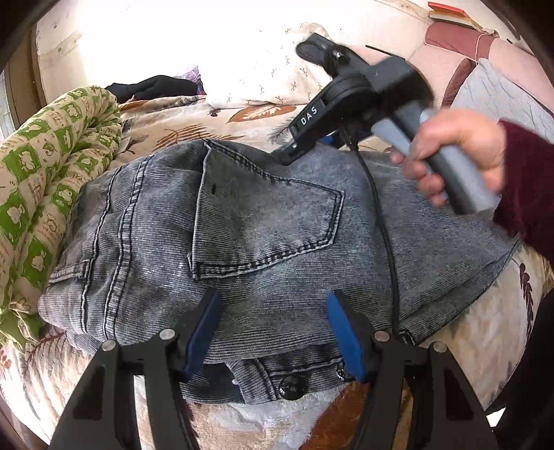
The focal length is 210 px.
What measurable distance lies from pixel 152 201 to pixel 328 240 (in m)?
0.124

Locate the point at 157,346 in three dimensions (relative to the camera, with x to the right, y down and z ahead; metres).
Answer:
(-0.042, 0.040, 0.062)

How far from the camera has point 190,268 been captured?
0.116 m

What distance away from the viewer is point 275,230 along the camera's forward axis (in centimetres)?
14.6

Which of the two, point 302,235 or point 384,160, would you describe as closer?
point 302,235

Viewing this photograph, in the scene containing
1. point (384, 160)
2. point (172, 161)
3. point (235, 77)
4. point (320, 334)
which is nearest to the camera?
point (320, 334)

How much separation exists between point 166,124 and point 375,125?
42.0 cm

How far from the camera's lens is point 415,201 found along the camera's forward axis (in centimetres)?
17.9

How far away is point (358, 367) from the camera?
0.062m

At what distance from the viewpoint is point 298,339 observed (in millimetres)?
97

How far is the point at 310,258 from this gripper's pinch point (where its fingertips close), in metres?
0.032

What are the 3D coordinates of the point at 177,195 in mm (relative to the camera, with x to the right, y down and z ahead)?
(-64, -28, 131)

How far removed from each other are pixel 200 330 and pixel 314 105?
16.0cm

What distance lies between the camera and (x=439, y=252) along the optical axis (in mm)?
143

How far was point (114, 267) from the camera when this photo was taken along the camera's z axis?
0.365ft

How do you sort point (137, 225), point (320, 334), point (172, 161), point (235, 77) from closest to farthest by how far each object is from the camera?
point (320, 334) < point (137, 225) < point (172, 161) < point (235, 77)

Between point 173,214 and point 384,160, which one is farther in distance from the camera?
point 384,160

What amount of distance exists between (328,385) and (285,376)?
0.025 meters

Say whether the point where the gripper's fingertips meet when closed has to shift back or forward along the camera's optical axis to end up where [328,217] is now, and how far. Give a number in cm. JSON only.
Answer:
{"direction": "forward", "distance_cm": 2.4}

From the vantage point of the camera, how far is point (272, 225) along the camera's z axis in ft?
0.490

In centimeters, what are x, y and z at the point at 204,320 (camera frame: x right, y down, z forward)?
(-2.9, 3.6, 8.2)

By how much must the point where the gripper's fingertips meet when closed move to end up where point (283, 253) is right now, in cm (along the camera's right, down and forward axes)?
(0.7, -2.4, 0.4)

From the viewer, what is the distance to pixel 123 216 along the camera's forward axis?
0.415 ft

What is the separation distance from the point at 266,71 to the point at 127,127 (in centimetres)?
35.1

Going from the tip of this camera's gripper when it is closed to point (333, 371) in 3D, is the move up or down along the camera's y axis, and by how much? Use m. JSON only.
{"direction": "down", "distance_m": 0.036}

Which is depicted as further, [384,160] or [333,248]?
[384,160]

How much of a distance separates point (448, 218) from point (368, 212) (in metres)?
0.110
